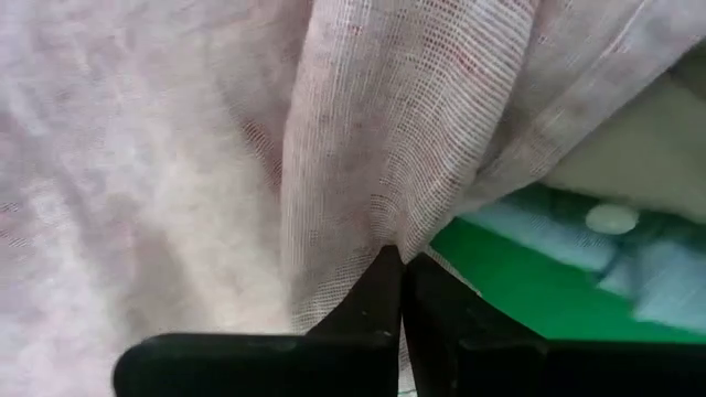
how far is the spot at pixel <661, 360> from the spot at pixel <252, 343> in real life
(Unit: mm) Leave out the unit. 40
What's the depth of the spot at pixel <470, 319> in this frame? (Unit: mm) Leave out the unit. 64
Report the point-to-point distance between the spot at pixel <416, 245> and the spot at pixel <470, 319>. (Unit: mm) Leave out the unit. 39
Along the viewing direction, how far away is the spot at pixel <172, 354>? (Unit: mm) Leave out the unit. 36
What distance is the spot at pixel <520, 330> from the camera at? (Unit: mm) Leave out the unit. 60
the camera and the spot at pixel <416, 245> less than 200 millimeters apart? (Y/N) Y
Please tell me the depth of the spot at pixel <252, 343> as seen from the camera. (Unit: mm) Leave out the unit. 35
